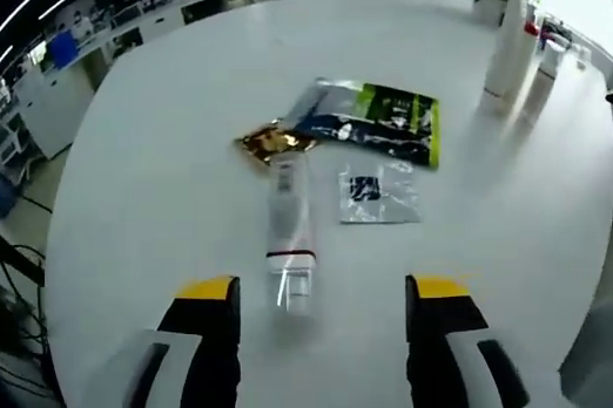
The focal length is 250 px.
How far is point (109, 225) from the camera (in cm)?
17.5
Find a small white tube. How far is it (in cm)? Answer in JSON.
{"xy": [292, 262], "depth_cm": 13.0}
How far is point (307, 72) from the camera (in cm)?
32.9
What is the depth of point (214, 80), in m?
0.34
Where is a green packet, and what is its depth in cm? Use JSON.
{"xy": [391, 121], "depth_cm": 24.4}
